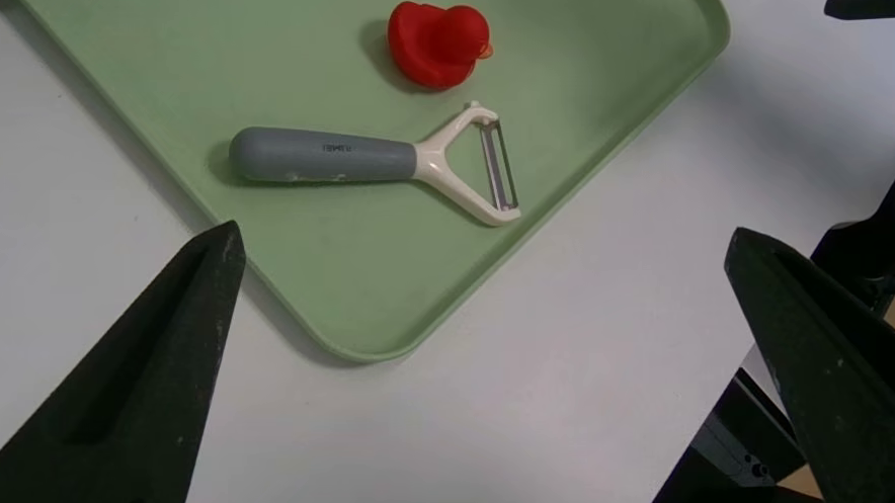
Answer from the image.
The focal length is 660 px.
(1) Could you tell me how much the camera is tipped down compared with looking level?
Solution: roughly 59°
